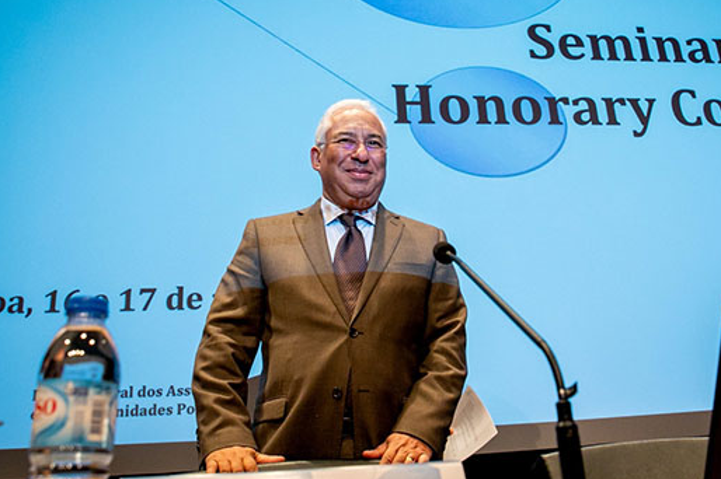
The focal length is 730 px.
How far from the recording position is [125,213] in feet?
7.70

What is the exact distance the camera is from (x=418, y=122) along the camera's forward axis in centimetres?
249

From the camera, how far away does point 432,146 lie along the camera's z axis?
2472mm

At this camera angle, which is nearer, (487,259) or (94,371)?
(94,371)

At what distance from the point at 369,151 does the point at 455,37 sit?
0.70 meters

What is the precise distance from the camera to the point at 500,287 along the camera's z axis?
7.61 feet

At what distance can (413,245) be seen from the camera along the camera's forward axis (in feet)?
7.07

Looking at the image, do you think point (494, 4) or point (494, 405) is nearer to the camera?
point (494, 405)

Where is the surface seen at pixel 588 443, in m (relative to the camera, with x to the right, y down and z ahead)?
(0.70, 0.62, 2.21)

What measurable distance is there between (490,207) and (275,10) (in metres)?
1.04

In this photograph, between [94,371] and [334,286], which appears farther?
[334,286]

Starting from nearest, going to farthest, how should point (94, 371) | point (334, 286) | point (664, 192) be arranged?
point (94, 371)
point (334, 286)
point (664, 192)

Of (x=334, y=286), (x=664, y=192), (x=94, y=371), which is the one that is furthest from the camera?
(x=664, y=192)

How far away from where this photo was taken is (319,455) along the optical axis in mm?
1924

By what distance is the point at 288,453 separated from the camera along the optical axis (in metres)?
1.92

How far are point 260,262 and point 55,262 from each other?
0.66 meters

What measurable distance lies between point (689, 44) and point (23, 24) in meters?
2.41

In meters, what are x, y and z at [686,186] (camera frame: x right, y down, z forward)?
(1.15, -0.18, 2.50)

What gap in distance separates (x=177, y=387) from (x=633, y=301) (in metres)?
1.45

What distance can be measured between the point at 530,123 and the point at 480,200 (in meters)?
0.36

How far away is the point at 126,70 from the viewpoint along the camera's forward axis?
2.51 metres

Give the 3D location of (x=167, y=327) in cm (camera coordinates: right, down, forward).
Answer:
(-57, 26, 224)

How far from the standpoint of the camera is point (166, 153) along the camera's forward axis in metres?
2.42
